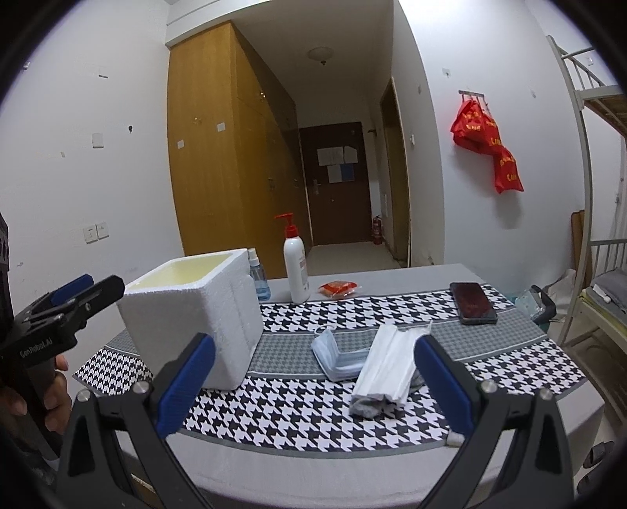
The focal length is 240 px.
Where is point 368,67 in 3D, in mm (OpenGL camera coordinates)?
(681, 2503, -2185)

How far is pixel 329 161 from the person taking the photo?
144.52 inches

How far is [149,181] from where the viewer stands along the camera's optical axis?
1272 millimetres

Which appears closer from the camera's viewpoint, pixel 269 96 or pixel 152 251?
pixel 152 251

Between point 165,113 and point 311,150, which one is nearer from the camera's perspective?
point 165,113

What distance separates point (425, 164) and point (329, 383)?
1637 mm

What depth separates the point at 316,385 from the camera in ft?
0.97

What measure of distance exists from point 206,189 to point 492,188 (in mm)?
1907

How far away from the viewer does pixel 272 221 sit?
2.14 m

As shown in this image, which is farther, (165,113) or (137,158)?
(165,113)

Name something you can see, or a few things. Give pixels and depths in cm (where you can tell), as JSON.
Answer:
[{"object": "houndstooth cloth", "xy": [305, 422], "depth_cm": 23.7}, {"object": "black phone", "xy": [473, 302], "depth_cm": 39.7}, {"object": "red packet", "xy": [338, 289], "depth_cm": 52.9}, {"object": "white pump bottle", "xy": [296, 270], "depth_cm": 51.2}, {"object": "folded blue face mask", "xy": [341, 356], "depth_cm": 28.7}, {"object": "small blue spray bottle", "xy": [258, 280]}]

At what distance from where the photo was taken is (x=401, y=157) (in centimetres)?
243.7

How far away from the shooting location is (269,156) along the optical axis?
80.69 inches

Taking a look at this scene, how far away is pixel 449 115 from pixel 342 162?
8.999 ft

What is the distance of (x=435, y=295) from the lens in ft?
1.57

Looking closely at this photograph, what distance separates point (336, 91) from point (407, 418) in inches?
161.64

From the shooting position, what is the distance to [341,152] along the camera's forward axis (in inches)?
141.73

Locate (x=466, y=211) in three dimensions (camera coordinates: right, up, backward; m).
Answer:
(0.929, 0.335, -1.223)
